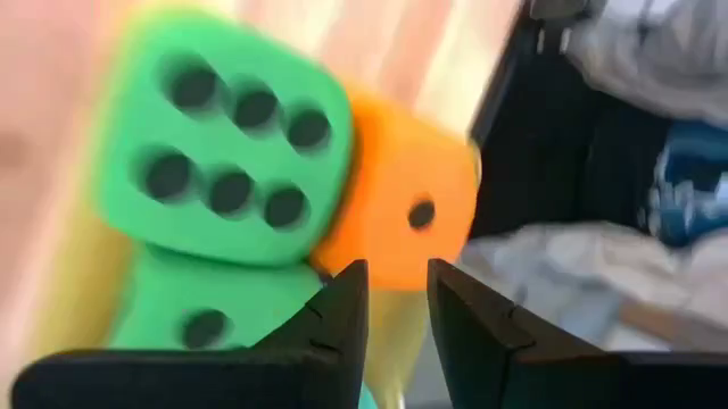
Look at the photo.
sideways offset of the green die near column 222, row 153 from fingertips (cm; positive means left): 5.7
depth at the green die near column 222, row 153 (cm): 11.9
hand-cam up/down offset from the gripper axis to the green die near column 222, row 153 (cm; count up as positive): 3.1
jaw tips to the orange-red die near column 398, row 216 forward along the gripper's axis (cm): 6.0
